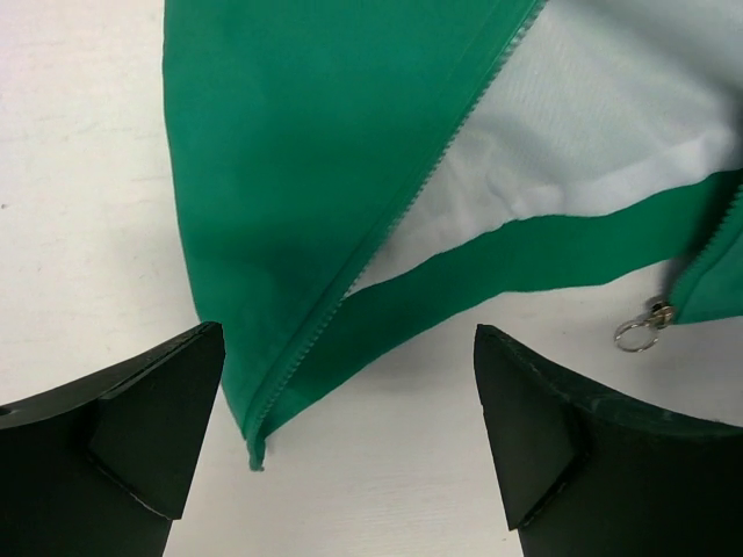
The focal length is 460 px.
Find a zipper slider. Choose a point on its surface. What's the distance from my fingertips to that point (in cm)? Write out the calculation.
Where the fingertips would meet: pixel (346, 334), depth ≈ 14.9 cm
Zipper slider: pixel (628, 341), depth ≈ 24.4 cm
Forward = object depth - fingertip depth = 24.4 - 14.9 = 9.5 cm
Right of the fingertips ≈ 14.9 cm
Down from the fingertips ≈ 1.5 cm
Straight-line distance = √(forward² + right² + down²) = √(9.5² + 14.9² + 1.5²) = 17.7 cm
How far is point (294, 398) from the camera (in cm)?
25.5
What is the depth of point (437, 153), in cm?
18.3
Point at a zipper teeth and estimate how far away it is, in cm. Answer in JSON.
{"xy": [514, 40], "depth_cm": 17.0}
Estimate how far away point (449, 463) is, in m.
0.28
